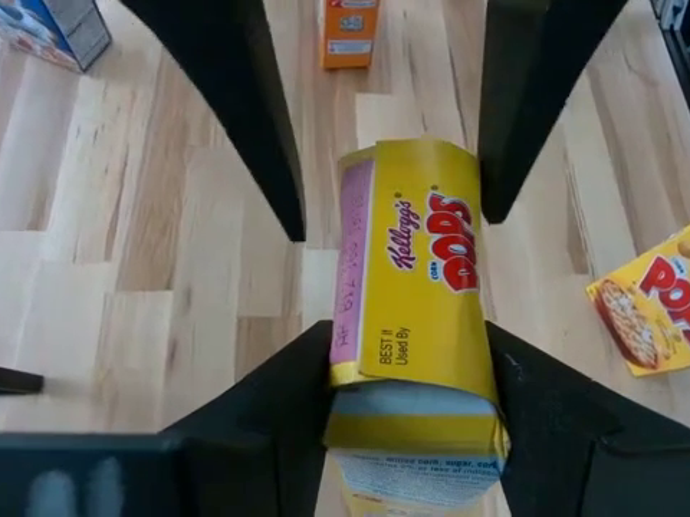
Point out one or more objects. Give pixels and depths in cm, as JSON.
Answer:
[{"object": "yellow cereal box", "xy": [408, 273], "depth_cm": 8.9}]

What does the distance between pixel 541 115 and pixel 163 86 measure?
1.191ft

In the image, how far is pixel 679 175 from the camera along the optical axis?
1.302ft

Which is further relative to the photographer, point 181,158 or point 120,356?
point 181,158

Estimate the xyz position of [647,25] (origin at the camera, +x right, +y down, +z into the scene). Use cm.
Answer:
(31.3, -24.1, 46.4)

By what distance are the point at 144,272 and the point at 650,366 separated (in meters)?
0.355

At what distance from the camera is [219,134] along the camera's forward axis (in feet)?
1.233

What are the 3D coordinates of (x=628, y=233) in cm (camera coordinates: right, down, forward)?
(23.4, -2.1, 37.1)

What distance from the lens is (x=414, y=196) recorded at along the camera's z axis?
102mm

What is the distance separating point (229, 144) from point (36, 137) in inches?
5.65

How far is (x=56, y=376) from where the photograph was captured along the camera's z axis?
301mm

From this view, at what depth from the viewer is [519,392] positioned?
78 mm

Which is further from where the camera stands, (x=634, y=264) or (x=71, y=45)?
(x=71, y=45)

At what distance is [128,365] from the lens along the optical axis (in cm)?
30.7

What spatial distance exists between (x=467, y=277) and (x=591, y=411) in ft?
0.110

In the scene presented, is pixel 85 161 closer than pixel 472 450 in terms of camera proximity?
No

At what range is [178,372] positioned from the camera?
1.008 ft

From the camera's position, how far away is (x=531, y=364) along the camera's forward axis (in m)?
0.080
